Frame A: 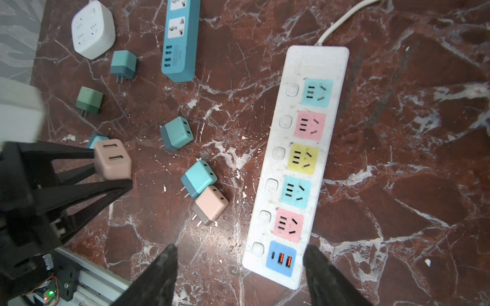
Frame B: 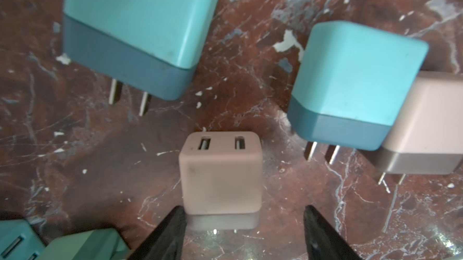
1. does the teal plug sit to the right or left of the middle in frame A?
Left.
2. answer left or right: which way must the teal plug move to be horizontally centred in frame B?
Left.
